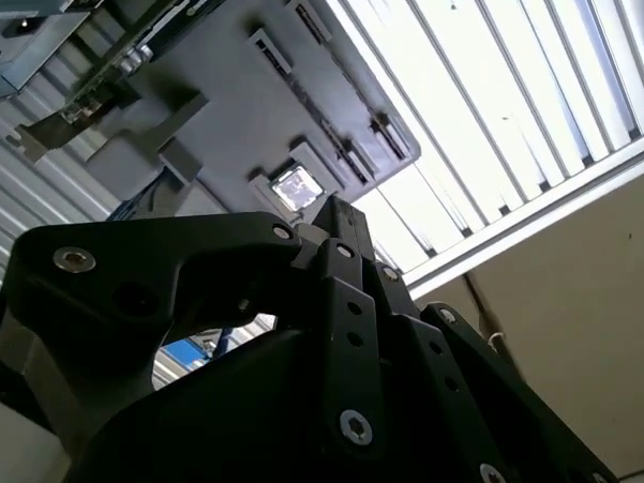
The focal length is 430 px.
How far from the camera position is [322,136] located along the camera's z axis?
0.351 meters

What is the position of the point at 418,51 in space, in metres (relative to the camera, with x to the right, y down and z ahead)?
(0.074, -0.146, 0.323)

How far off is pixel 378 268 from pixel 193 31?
0.272 metres

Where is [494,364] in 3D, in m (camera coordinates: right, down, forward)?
(0.041, 0.029, 0.101)

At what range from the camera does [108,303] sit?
0.068 metres

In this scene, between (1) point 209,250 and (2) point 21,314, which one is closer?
(2) point 21,314

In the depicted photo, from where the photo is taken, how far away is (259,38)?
29.3cm

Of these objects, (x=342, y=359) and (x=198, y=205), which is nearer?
(x=342, y=359)

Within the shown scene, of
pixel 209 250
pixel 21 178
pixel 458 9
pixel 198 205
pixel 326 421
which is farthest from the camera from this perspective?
pixel 21 178

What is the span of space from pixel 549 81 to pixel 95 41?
0.357 m

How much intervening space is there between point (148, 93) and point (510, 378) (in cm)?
33.4

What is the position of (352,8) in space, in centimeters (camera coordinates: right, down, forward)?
(2.2, -17.1, 30.7)

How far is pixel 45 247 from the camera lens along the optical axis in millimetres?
71

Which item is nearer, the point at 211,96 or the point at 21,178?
the point at 211,96

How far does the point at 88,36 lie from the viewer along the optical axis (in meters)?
0.320

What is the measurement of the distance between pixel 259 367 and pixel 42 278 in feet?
0.124

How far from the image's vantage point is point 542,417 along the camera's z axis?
0.087 metres

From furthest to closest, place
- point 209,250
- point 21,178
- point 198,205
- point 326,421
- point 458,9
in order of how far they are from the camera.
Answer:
point 21,178 → point 198,205 → point 458,9 → point 209,250 → point 326,421

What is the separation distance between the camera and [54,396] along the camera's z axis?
6.7cm

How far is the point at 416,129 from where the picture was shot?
0.354 meters

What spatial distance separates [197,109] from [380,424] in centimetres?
29.6

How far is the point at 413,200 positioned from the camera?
390mm

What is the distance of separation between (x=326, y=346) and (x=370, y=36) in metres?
0.299
